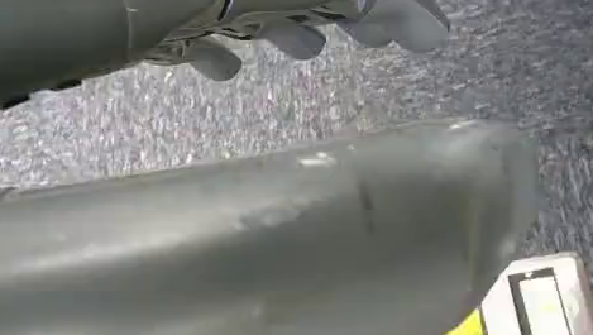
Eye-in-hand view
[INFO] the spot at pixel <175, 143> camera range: 0.85 m
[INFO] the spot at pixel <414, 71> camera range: 0.75 m
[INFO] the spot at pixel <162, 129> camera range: 0.86 m
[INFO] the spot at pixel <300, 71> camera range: 0.81 m
